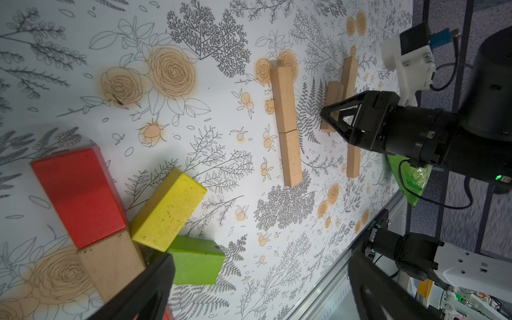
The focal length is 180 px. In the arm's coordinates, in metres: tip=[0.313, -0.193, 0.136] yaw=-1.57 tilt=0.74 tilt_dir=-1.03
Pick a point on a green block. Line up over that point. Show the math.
Green block: pixel (194, 260)
Where the gripper would land: (199, 209)
Offset right in the picture ≈ -0.006 m
Offset up in the picture ≈ -0.045 m
Picture right, in the arm's axes = (cos(yaw), sin(yaw)) = (cos(-1.57), sin(-1.57)) = (0.001, -1.000)
Picture up, in the arm's axes = (-sin(yaw), cos(yaw)) = (1.000, 0.001)
Move = offset right * picture right + offset up * picture up = -0.006 * (0.001, -1.000) + (-0.045) * (1.000, 0.001) = (-0.045, 0.006) m
New position = tip + move = (0.313, -0.193) + (-0.045, 0.006) = (0.268, -0.187) m
Length of the move = sqrt((-0.045)^2 + 0.006^2) = 0.045 m
Lined up already (within 0.02 m)? 0.045 >= 0.02, so no
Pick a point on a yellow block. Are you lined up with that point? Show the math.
Yellow block: pixel (168, 205)
Where the gripper would land: (199, 209)
Offset right in the picture ≈ -0.025 m
Offset up in the picture ≈ 0.009 m
Picture right, in the arm's axes = (cos(yaw), sin(yaw)) = (cos(-1.57), sin(-1.57)) = (0.001, -1.000)
Picture up, in the arm's axes = (-sin(yaw), cos(yaw)) = (1.000, 0.001)
Move = offset right * picture right + offset up * picture up = -0.025 * (0.001, -1.000) + 0.009 * (1.000, 0.001) = (0.009, 0.025) m
New position = tip + move = (0.313, -0.193) + (0.009, 0.025) = (0.322, -0.168) m
Length of the move = sqrt(0.009^2 + 0.025^2) = 0.027 m
Lined up (within 0.02 m)? 0.027 >= 0.02, so no
